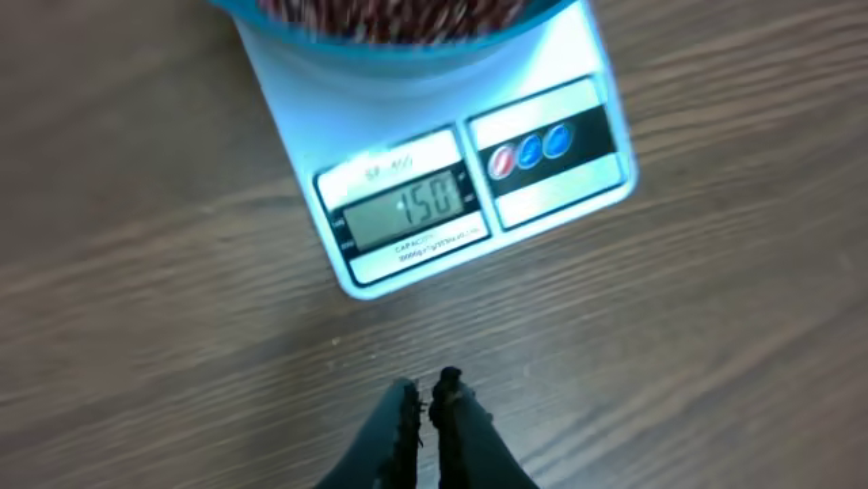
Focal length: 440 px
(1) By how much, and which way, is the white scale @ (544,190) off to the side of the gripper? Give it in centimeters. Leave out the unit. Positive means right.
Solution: +5.3
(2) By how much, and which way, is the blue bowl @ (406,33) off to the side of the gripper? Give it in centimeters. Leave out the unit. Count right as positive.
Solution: -1.0
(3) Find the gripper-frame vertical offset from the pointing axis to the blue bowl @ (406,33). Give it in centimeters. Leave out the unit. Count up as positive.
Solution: +7.1
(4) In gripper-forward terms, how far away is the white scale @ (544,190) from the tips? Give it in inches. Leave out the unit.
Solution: 5.2
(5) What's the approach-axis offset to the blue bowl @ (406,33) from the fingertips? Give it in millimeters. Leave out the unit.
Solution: 111
